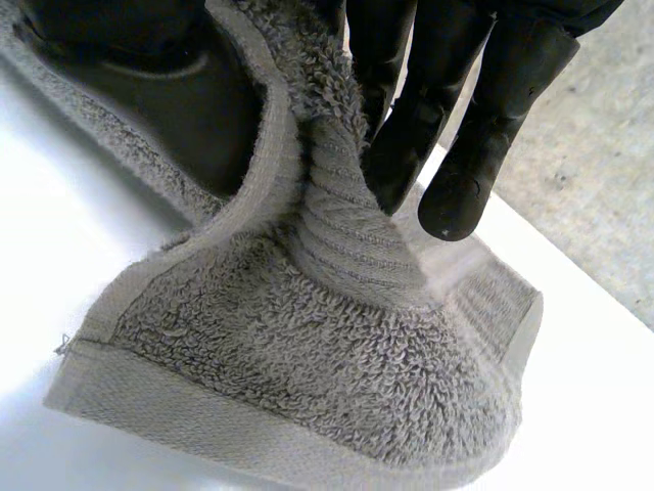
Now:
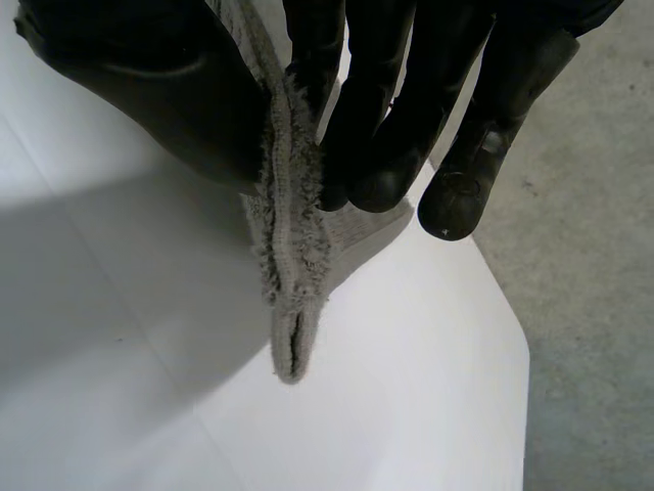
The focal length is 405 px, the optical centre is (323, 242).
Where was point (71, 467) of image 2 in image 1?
out of view
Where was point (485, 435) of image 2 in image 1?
out of view
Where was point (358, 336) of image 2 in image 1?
out of view
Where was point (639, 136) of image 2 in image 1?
out of view
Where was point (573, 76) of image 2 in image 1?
out of view
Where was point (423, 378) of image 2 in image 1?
out of view
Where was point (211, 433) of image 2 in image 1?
out of view
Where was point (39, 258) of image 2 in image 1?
out of view
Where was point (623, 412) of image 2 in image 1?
out of view
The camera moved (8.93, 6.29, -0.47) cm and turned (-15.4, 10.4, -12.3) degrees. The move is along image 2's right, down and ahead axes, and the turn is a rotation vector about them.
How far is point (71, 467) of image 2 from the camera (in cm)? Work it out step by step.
Same point in image 1: out of view, so can't triangulate
Estimated depth ≈ 14.3 cm
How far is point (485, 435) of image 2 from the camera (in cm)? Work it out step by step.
Same point in image 1: out of view, so can't triangulate
Estimated depth ≈ 40.1 cm
